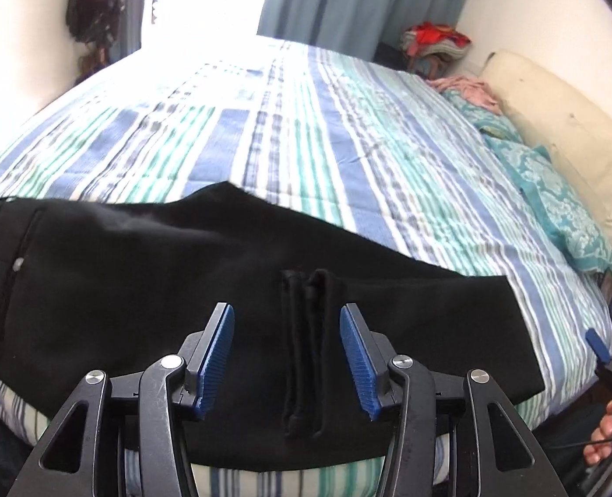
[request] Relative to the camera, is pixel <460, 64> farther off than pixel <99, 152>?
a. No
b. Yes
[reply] b.
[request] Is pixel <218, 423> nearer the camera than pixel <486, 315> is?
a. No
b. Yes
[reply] b.
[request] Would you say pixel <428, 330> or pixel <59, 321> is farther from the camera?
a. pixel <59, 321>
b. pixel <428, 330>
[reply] b.
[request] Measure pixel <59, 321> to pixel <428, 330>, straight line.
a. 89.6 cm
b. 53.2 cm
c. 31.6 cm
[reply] c.
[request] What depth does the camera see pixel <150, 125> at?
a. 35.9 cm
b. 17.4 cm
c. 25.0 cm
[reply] a.
